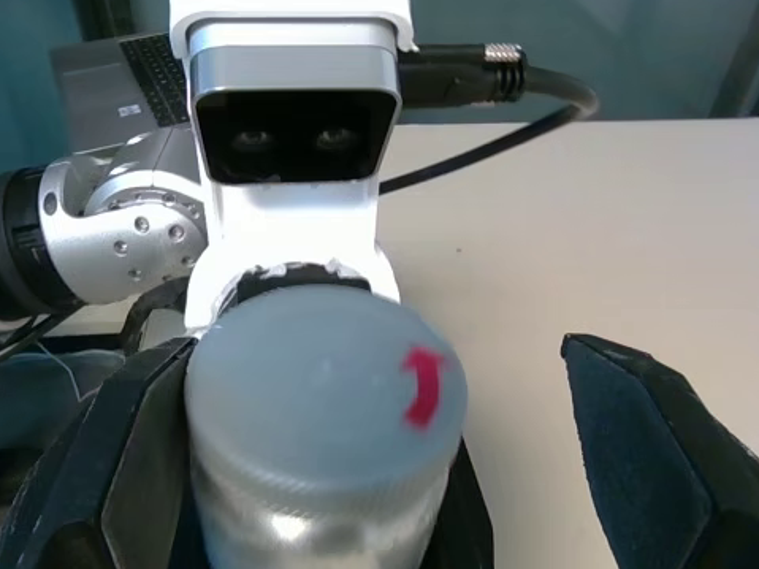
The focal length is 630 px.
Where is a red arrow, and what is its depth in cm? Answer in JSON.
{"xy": [417, 416], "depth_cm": 10.5}
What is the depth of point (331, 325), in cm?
11.8
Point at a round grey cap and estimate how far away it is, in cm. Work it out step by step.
Pixel: (327, 393)
Opposite edges: (186, 399), (466, 399)
Apparent span = 466 - 186 = 280 px
Actual span ~ 4.9 cm
Distance from the camera = focal length * actual span / apparent span = 630 * 4.9 / 280 = 11.0 cm
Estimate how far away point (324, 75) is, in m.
0.117
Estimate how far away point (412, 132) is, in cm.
62.9
